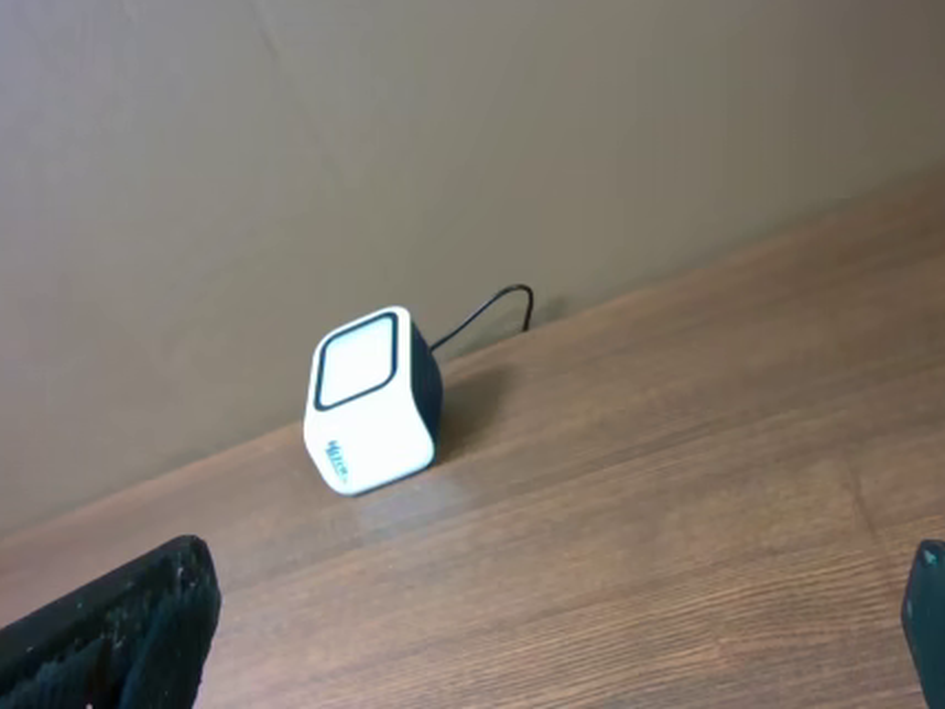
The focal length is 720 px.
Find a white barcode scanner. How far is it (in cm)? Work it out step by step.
Location: (375, 375)
Endpoints: (304, 428), (439, 374)
Apparent size = √((439 - 304)² + (428 - 374)²) = 145 px
True size ≈ 10.6 cm
Distance = focal length × true size / apparent size = 720 × 10.6 / 145 = 52.6 cm
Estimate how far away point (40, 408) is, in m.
0.717
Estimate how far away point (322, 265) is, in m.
0.654
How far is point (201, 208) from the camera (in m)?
0.631
